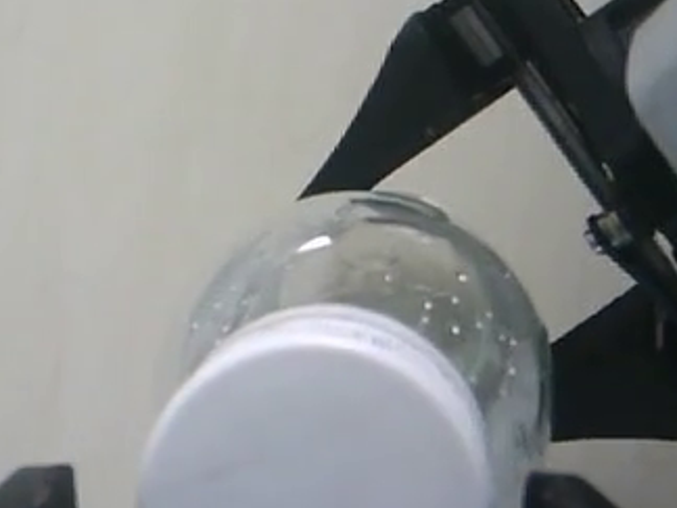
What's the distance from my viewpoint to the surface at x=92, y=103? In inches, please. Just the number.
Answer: 15.2
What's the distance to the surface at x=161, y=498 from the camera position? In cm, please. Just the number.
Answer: 11.0
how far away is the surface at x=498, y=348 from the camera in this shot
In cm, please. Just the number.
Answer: 15.2
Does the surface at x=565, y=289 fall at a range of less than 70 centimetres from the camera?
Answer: Yes.
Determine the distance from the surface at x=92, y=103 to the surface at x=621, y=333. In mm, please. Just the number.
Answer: 237
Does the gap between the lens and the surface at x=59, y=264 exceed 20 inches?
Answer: No.
